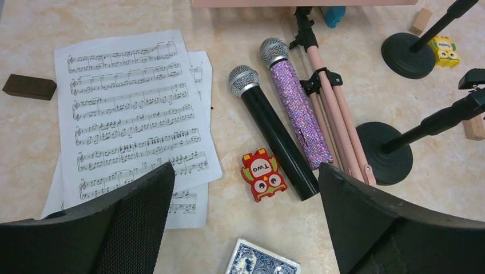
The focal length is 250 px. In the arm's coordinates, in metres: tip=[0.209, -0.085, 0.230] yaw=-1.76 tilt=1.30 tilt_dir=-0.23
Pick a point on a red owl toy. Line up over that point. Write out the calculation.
Red owl toy: at (261, 176)
Going straight down, the gripper lands at: (226, 214)
Offset right in the picture ≈ 0.048 m
Offset up in the picture ≈ 0.050 m
Picture right, in the arm's axes = (cos(yaw), sin(yaw)) = (cos(-1.76), sin(-1.76)) = (-0.188, -0.982)
Picture up, in the arm's axes = (-sin(yaw), cos(yaw)) = (0.982, -0.188)
Move = offset right × picture right + offset up × picture up = 0.048 × (-0.188, -0.982) + 0.050 × (0.982, -0.188) = (0.040, -0.057) m
New position = tip + move = (0.209, -0.085) + (0.040, -0.057) = (0.249, -0.142) m
Length of the move = √(0.040² + (-0.057)²) = 0.070 m
Lined up before the move (within 0.02 m)? 0.070 ≥ 0.02, so no
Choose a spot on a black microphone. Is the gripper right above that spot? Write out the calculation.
Black microphone: at (243, 75)
Going straight down, the gripper lands at: (226, 214)
Offset right in the picture ≈ 0.017 m
Offset up in the picture ≈ 0.200 m
Picture right, in the arm's axes = (cos(yaw), sin(yaw)) = (cos(-1.76), sin(-1.76)) = (-0.188, -0.982)
Picture up, in the arm's axes = (-sin(yaw), cos(yaw)) = (0.982, -0.188)
Move = offset right × picture right + offset up × picture up = 0.017 × (-0.188, -0.982) + 0.200 × (0.982, -0.188) = (0.193, -0.054) m
New position = tip + move = (0.209, -0.085) + (0.193, -0.054) = (0.402, -0.139) m
Length of the move = √(0.193² + (-0.054)²) = 0.200 m
Lined up (within 0.02 m)? 0.200 ≥ 0.02, so no
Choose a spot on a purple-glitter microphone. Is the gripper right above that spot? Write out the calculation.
Purple-glitter microphone: at (273, 48)
Going straight down, the gripper lands at: (226, 214)
Offset right in the picture ≈ 0.068 m
Offset up in the picture ≈ 0.261 m
Picture right, in the arm's axes = (cos(yaw), sin(yaw)) = (cos(-1.76), sin(-1.76)) = (-0.188, -0.982)
Picture up, in the arm's axes = (-sin(yaw), cos(yaw)) = (0.982, -0.188)
Move = offset right × picture right + offset up × picture up = 0.068 × (-0.188, -0.982) + 0.261 × (0.982, -0.188) = (0.244, -0.116) m
New position = tip + move = (0.209, -0.085) + (0.244, -0.116) = (0.453, -0.201) m
Length of the move = √(0.244² + (-0.116)²) = 0.270 m
Lined up (within 0.02 m)? 0.270 ≥ 0.02, so no
